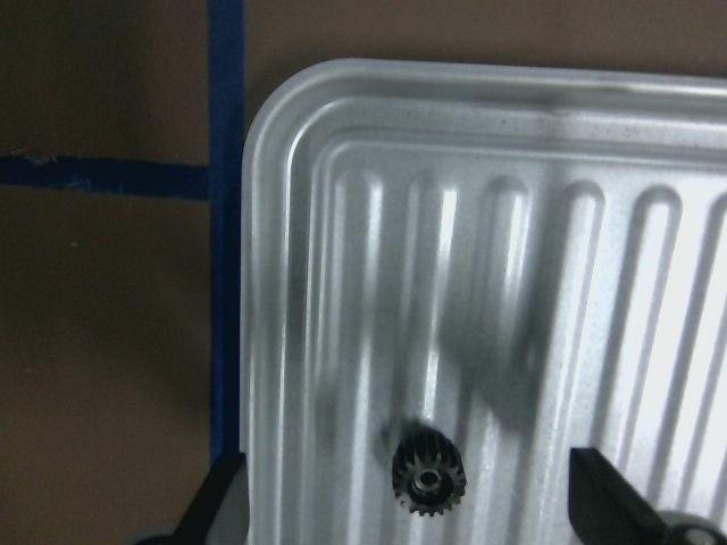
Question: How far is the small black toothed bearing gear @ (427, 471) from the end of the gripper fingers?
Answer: 0.3 inches.

